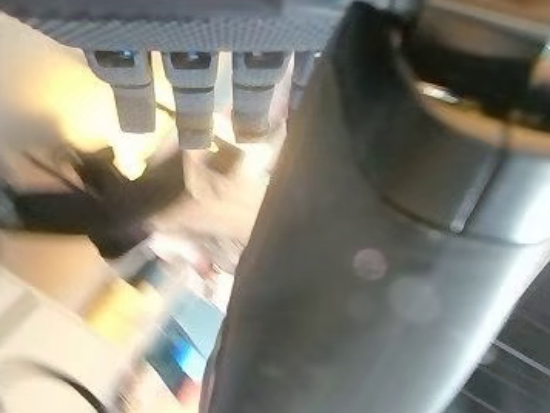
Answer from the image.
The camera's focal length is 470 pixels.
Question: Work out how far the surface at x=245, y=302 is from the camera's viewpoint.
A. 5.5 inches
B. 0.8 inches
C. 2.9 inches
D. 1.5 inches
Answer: C

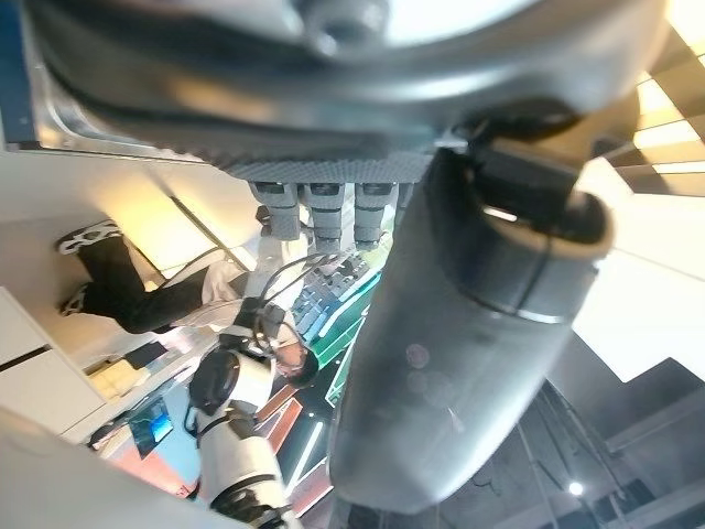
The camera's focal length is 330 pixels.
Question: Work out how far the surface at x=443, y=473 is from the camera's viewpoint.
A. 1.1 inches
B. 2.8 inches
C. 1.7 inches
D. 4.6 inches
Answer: B

